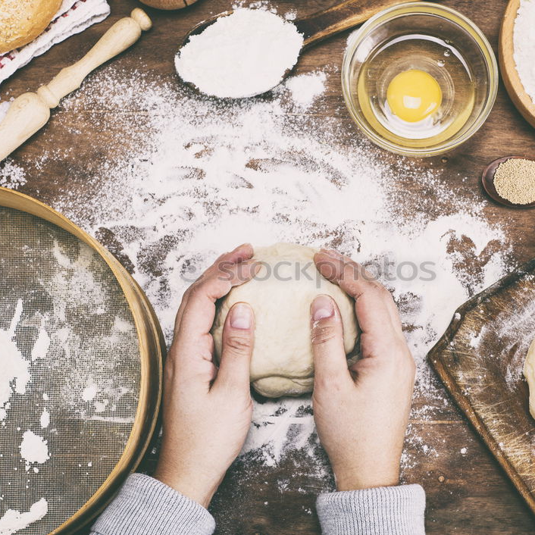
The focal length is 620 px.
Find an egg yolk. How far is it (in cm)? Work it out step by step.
Location: (414, 95)
Endpoints: (386, 98), (441, 92)
Size in pixels = sqrt((441 - 386)^2 + (98 - 92)^2) = 55 px
Real size: about 4.2 cm
Depth = focal length * real size / size in pixels = 620 * 4.2 / 55 = 47.3 cm
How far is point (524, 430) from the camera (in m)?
0.453
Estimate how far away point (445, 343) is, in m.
0.456
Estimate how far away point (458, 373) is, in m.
0.457
